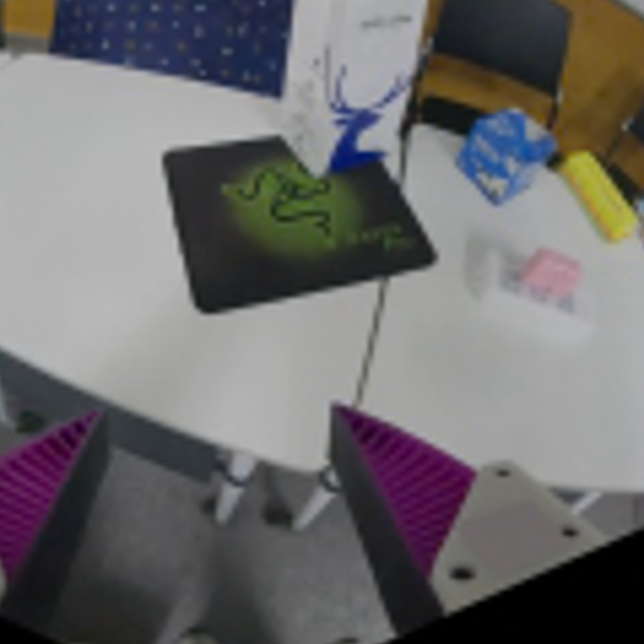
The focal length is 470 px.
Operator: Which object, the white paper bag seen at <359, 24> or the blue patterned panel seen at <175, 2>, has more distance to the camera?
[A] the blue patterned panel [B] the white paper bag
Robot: A
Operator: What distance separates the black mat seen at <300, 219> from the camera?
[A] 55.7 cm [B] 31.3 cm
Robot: A
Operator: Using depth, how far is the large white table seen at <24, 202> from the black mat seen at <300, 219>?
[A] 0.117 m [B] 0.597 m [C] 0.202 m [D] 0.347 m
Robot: D
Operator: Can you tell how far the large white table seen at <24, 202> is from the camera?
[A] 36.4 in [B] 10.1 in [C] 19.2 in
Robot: C
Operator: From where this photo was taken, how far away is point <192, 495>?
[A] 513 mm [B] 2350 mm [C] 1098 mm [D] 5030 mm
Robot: C
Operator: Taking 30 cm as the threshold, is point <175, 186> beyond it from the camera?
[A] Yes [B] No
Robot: A
